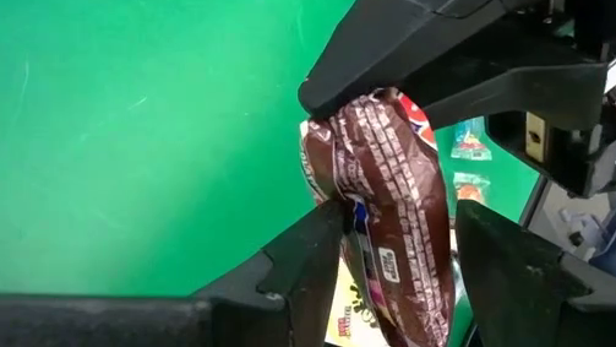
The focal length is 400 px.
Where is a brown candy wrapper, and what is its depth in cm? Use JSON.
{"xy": [371, 168], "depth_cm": 9.3}
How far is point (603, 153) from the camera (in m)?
0.14
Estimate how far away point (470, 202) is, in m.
0.10
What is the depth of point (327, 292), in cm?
8.6
